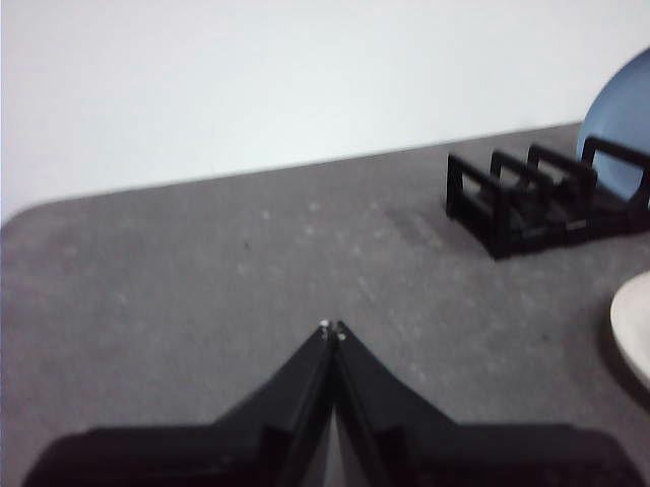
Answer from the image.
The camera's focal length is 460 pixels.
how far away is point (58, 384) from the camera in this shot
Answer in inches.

~13.9 in

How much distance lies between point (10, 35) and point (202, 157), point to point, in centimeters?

~30.0 cm

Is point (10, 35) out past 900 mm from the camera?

no

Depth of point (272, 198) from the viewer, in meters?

~0.656 m

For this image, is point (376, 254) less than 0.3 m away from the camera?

no

